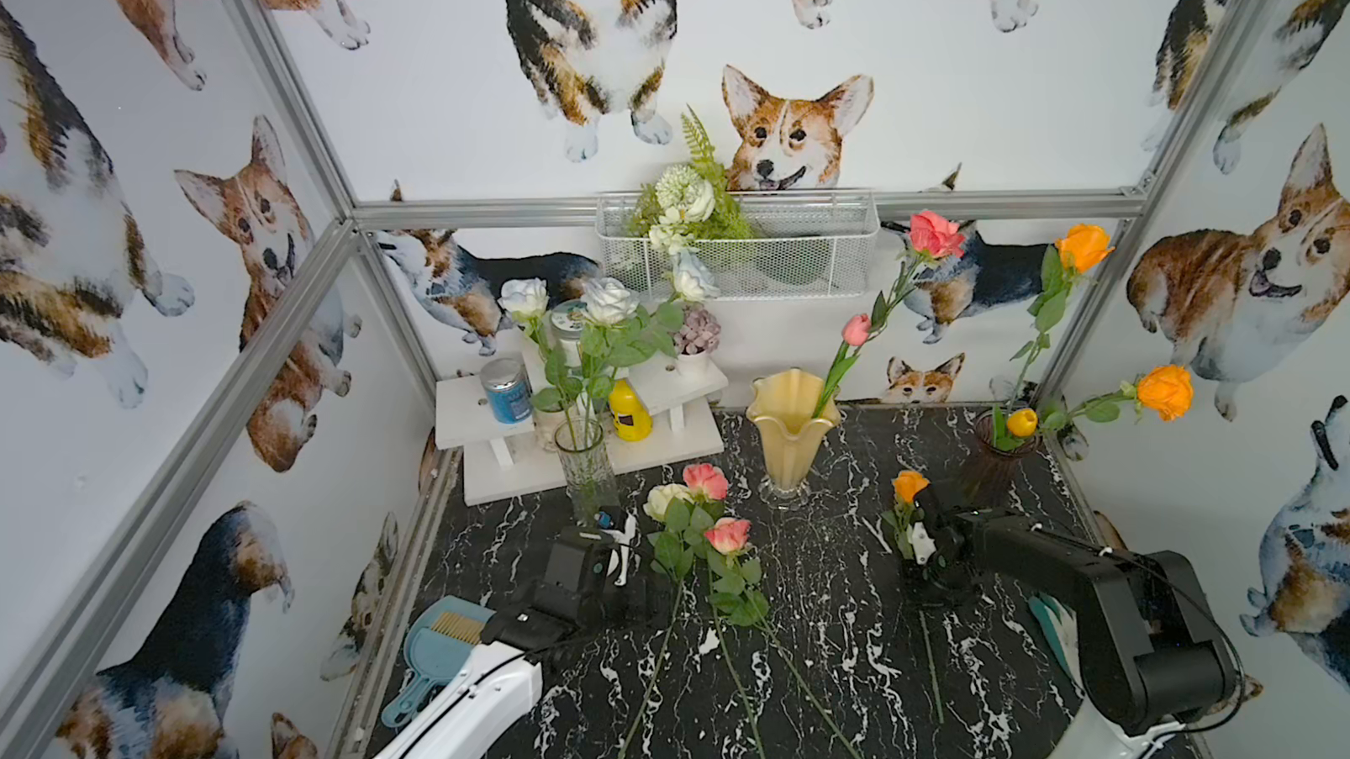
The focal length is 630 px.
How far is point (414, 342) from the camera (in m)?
1.114
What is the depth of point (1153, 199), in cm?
93.2
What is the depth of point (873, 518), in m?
1.083
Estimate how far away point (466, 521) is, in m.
1.083
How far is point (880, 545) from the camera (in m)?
1.047
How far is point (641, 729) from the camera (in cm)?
85.3
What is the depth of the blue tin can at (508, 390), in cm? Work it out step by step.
Actual size ≈ 11.0 cm
Edge pixels: (498, 356), (518, 424)
Size in pixels = √((518 − 498)² + (424 − 356)²) = 71 px
Depth = focal length × actual size / size in pixels = 630 × 11.0 / 71 = 97.6 cm
